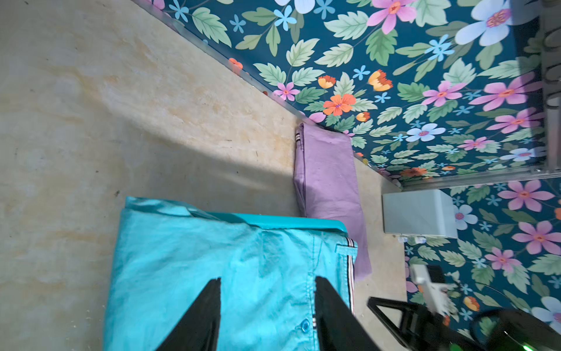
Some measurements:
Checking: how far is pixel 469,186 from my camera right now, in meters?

0.716

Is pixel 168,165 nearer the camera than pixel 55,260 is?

No

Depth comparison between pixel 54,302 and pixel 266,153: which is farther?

pixel 266,153

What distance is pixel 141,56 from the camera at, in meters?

0.303

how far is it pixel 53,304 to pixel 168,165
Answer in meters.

0.186

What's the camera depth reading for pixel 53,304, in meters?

0.209

